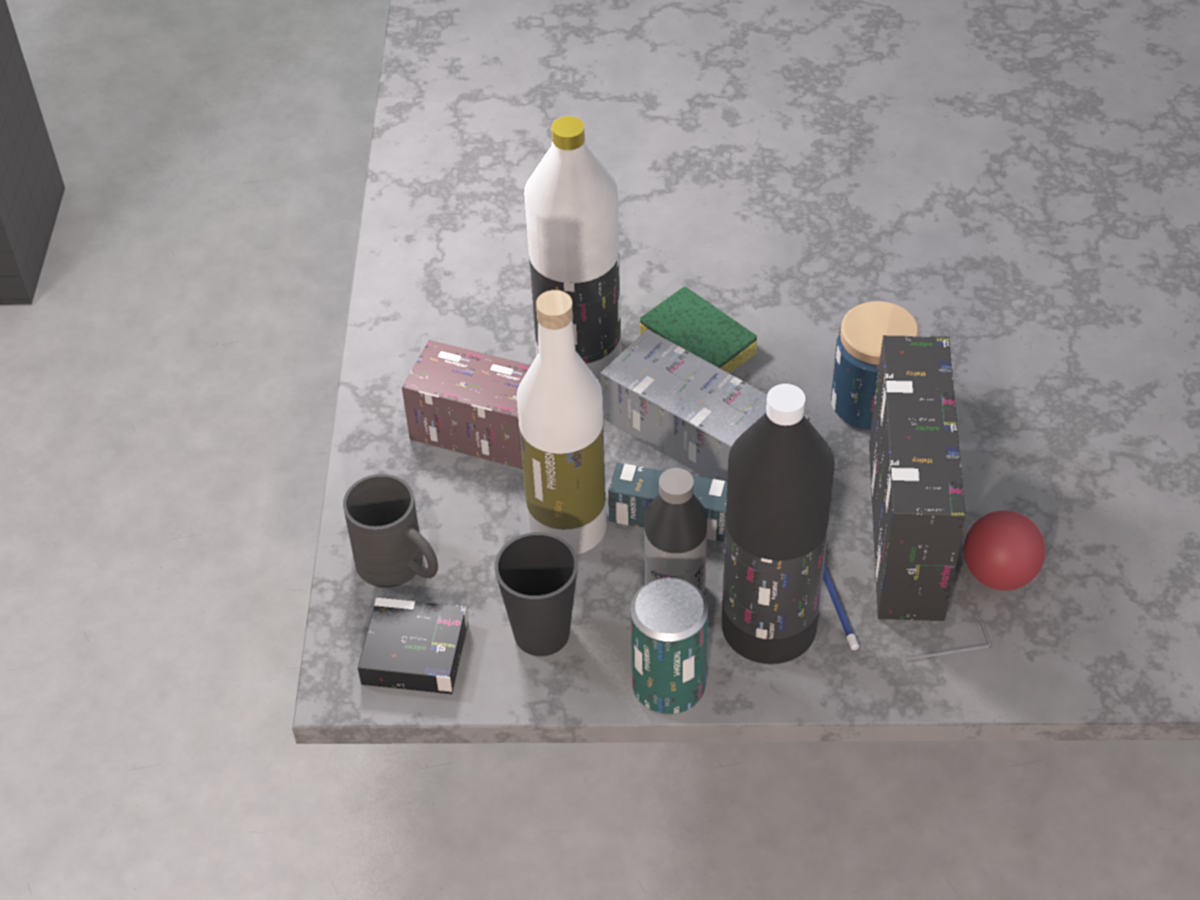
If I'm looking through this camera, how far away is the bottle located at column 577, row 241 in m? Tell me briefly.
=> Looks like 1.78 m.
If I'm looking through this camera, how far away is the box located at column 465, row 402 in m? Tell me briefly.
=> Looks like 1.82 m.
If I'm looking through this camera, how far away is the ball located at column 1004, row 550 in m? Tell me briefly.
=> Looks like 1.71 m.
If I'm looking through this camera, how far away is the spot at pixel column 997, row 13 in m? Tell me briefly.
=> Looks like 2.33 m.
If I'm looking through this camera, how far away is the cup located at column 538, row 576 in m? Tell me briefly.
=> Looks like 1.72 m.
